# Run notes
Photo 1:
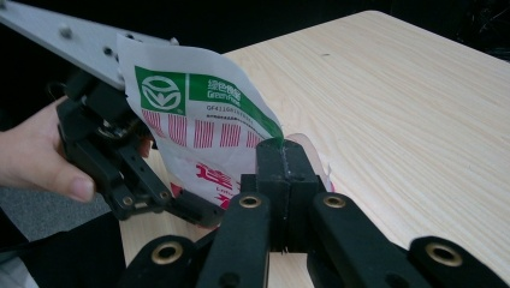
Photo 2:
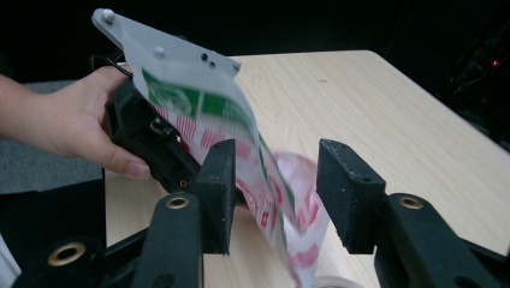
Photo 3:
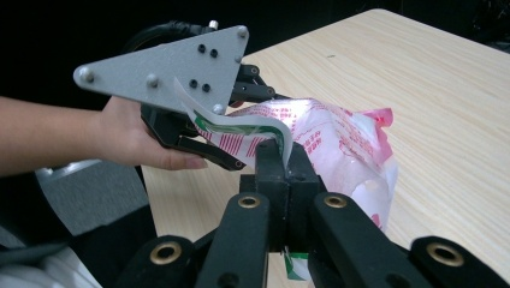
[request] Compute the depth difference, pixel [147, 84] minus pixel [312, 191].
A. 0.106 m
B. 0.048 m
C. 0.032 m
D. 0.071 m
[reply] B
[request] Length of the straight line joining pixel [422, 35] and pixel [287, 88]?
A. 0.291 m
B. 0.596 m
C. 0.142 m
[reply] A
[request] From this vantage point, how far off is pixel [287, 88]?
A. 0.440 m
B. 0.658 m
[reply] A
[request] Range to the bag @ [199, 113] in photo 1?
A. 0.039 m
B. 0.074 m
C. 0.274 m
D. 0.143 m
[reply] D
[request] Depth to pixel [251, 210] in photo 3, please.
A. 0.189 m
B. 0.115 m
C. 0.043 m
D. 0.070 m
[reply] D
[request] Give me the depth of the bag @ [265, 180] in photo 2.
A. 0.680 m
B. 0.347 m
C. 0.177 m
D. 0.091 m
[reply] C
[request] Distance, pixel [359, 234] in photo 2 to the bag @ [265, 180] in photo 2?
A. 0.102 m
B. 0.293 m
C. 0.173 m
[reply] A
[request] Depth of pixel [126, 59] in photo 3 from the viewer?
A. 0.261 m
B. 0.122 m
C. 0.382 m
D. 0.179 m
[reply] B
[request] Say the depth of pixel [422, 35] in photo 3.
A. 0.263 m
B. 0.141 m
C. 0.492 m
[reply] C
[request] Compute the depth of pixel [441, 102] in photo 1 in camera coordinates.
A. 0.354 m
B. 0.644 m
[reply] A
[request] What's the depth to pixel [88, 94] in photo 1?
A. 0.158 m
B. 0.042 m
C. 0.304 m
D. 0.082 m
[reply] A
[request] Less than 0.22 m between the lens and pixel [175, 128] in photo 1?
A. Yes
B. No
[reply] A
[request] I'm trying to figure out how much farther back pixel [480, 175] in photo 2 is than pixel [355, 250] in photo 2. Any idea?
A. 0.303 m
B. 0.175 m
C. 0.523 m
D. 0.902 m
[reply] A
